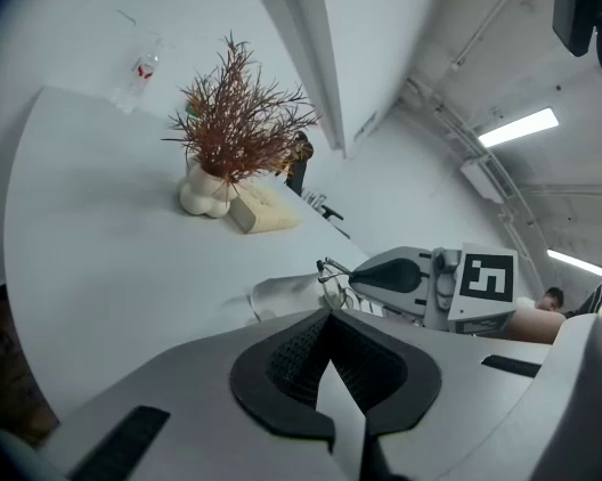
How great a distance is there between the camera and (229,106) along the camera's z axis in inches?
7.34

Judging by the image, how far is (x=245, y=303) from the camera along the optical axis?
0.229m

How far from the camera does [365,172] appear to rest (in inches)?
120.78

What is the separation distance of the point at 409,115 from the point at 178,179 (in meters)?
4.009

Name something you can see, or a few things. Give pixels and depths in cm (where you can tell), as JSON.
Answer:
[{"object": "glasses", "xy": [333, 275]}, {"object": "case", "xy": [282, 295], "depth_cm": 27.5}, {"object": "yellowish block", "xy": [265, 215], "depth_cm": 36.7}, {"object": "dried reddish plant", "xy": [236, 129], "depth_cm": 21.1}]

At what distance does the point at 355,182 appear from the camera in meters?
3.175

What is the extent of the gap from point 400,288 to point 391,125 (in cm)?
377.8

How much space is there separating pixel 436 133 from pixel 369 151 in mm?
1471

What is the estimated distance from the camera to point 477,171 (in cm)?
197.0

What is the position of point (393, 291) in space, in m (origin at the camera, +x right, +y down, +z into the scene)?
(0.111, 0.064, 0.188)

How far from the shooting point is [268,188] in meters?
0.529

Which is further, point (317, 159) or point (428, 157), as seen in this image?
point (428, 157)

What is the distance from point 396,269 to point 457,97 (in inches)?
131.17

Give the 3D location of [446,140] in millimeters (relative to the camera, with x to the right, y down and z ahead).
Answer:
(2880, -1993, 2394)

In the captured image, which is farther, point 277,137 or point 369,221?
point 369,221

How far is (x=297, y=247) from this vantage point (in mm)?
461

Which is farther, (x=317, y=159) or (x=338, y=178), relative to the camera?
(x=338, y=178)

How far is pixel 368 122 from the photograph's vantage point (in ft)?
7.216
